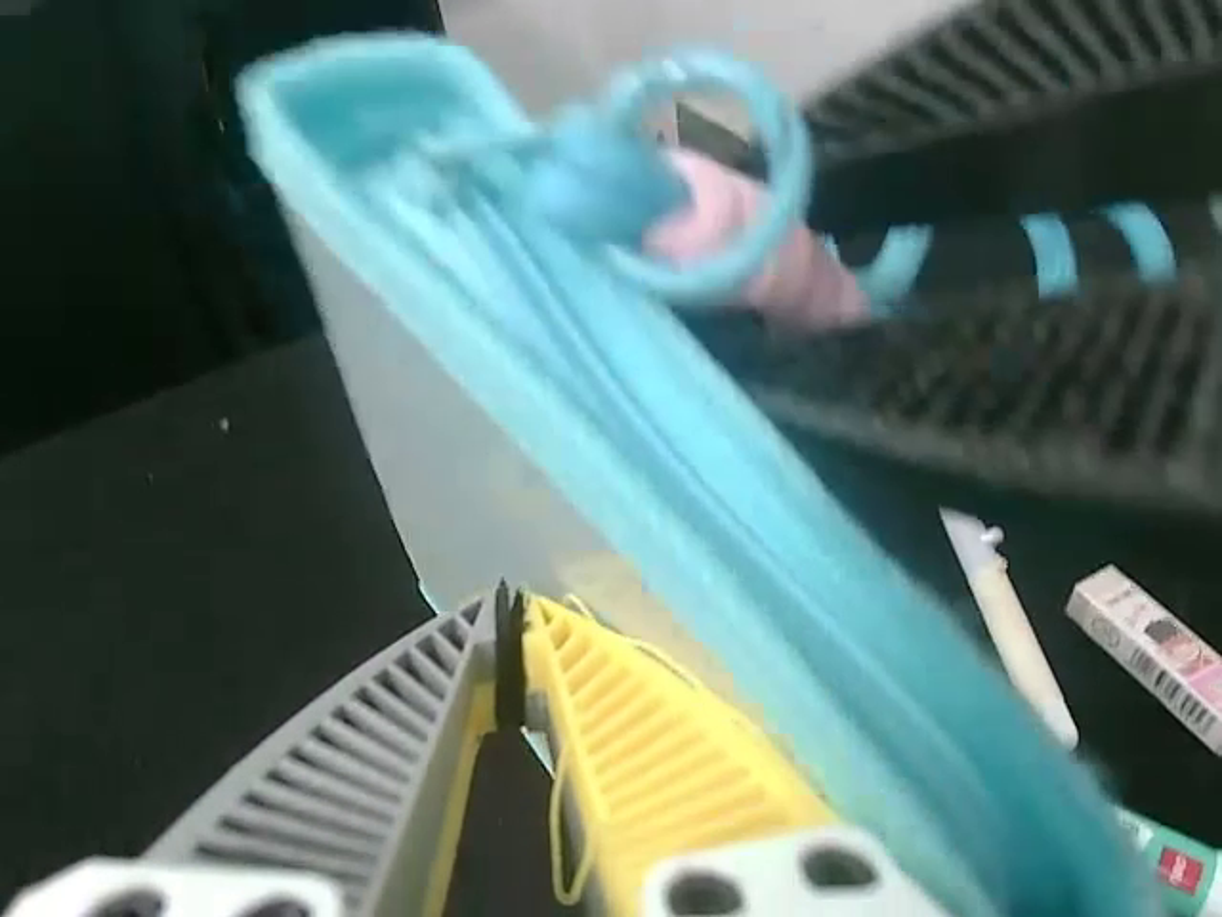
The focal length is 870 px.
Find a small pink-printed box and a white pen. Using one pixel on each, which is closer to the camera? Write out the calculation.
Small pink-printed box: at (1146, 642), depth ~ 27.4 cm
White pen: at (1001, 612), depth ~ 30.3 cm
Depths: 27.4 < 30.3
Closer to the camera: small pink-printed box
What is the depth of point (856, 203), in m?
0.12
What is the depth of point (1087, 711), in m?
0.28
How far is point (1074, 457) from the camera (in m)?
0.08
